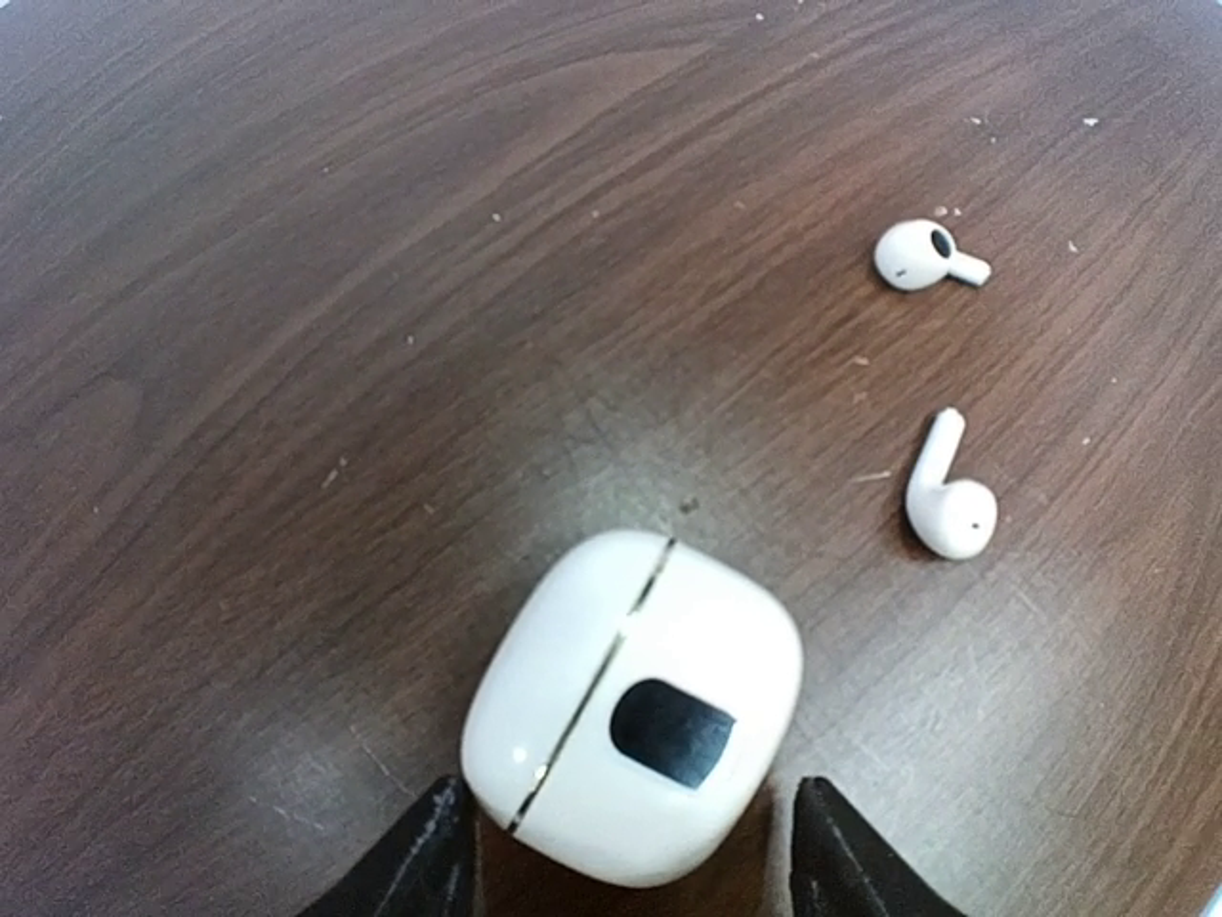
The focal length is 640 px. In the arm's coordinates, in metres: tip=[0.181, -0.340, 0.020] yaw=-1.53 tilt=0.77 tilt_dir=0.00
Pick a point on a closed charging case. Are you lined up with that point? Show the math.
Closed charging case: at (631, 703)
Spot straight below the gripper: (634, 811)
Error right in the picture ≈ -0.001 m
Error up in the picture ≈ 0.018 m
Picture right, in the arm's axes = (cos(yaw), sin(yaw)) = (cos(-1.53), sin(-1.53)) = (0.041, -0.999)
Picture up, in the arm's axes = (-sin(yaw), cos(yaw)) = (0.999, 0.041)
Move = error right * picture right + error up * picture up = -0.001 * (0.041, -0.999) + 0.018 * (0.999, 0.041) = (0.018, 0.002) m
New position = tip + move = (0.181, -0.340) + (0.018, 0.002) = (0.199, -0.338) m
Distance to move = sqrt(0.018^2 + 0.002^2) = 0.018 m
Lined up (within 0.02 m)? 0.018 < 0.02, so yes
